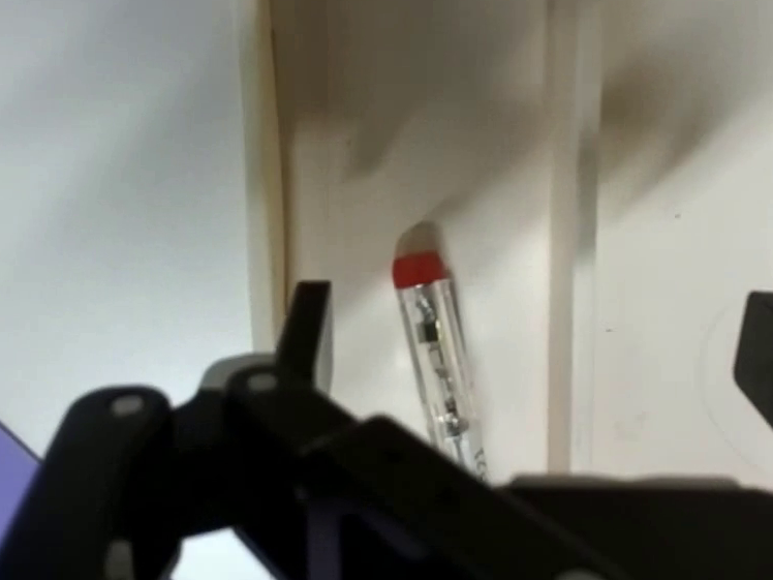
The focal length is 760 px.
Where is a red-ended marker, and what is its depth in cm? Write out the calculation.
Position in the image: (440, 348)
Edges: (412, 360), (467, 348)
Apparent size = sqrt((467 - 412)^2 + (360 - 348)^2) = 56 px
Actual size: about 1.7 cm
Distance from the camera = focal length * actual size / apparent size = 760 * 1.7 / 56 = 23.1 cm
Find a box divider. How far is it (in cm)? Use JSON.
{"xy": [564, 162], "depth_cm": 22.5}
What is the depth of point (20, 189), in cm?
20.9
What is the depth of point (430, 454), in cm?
9.2
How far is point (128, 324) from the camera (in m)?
0.219
